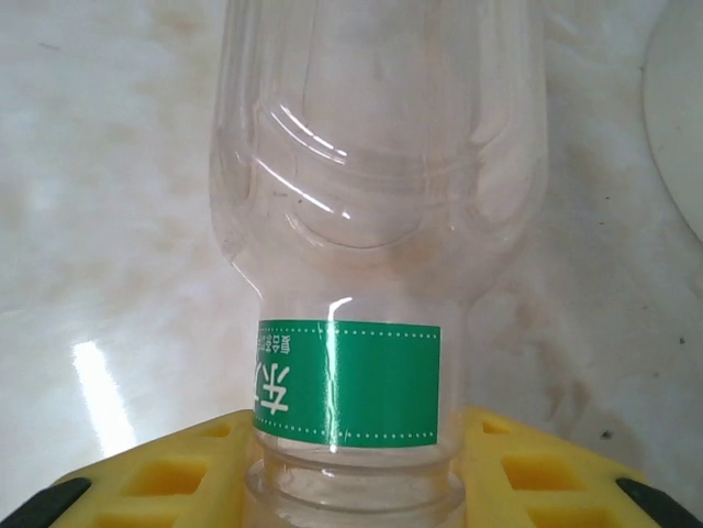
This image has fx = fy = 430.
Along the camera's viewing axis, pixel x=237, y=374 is 16.5 cm out.
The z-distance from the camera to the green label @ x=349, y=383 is 6.9 cm.
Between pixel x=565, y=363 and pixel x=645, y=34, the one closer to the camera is pixel x=565, y=363.
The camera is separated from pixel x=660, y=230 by 18.5 cm.
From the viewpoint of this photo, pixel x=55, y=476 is 15.3 cm away.
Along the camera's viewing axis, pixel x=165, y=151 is 18.7 cm out.
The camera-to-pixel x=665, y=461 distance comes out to 16.3 cm.
